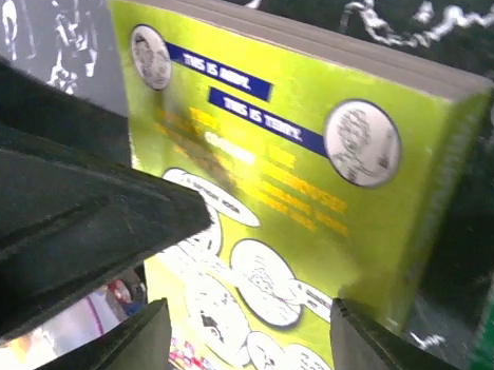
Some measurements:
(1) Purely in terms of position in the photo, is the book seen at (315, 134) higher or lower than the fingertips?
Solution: higher
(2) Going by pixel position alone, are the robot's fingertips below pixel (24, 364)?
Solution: no
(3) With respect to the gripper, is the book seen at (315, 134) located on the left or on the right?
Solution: right
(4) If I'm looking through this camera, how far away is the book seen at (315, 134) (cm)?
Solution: 12.6
